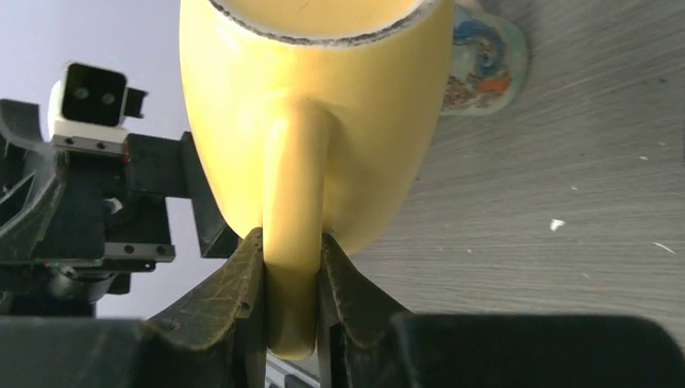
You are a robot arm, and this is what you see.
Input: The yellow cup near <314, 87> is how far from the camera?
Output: 91 millimetres
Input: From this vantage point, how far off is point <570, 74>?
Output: 314 millimetres
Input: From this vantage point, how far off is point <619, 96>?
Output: 287 millimetres
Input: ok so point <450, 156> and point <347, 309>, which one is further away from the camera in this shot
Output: point <450, 156>
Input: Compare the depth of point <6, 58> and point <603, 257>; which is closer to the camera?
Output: point <603, 257>
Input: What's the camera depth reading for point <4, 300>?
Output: 302 millimetres
